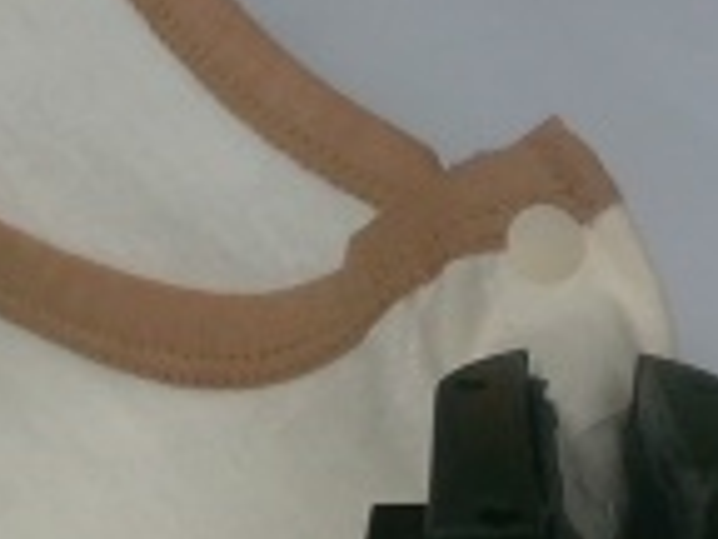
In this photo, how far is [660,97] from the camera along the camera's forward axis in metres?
0.29

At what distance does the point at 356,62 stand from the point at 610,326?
0.21 m

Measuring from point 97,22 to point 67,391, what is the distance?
2.07 inches

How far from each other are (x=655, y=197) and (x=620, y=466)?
184mm

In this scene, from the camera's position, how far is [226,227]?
13.4 cm

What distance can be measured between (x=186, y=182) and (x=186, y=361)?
0.079ft

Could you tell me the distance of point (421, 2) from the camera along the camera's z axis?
313 mm

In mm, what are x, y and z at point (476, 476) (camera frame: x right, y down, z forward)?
(9, 16, 80)

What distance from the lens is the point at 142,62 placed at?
0.15 m

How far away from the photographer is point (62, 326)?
0.457 feet

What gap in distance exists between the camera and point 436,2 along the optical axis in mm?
313

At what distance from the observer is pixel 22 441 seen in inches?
5.57

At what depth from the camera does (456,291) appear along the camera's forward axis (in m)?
0.10

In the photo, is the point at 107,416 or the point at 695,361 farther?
the point at 695,361

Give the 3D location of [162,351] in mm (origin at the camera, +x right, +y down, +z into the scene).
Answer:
(-23, 10, 131)

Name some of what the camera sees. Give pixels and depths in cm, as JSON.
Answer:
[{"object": "white snap", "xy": [540, 252], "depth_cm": 10.1}]
